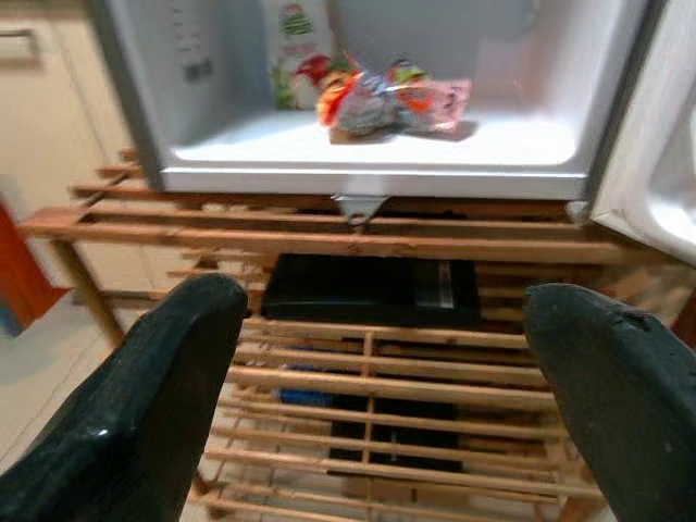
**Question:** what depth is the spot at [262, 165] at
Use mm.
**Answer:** 390 mm

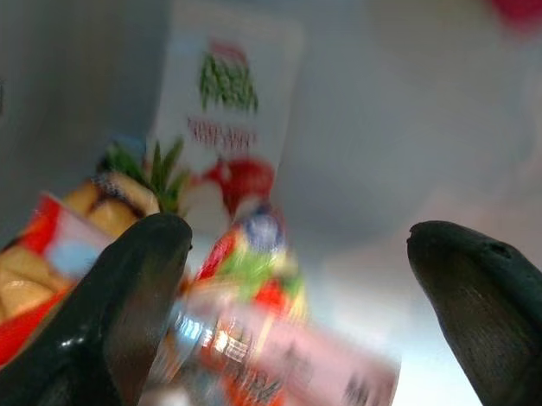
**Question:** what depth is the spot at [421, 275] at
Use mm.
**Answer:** 96 mm

